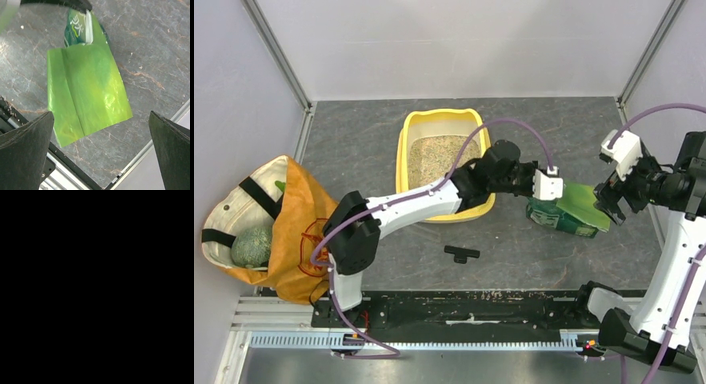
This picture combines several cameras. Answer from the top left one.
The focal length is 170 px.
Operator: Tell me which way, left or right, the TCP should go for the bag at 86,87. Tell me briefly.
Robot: Going by the photo, left.
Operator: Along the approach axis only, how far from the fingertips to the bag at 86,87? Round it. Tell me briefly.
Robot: Something like 3 inches.
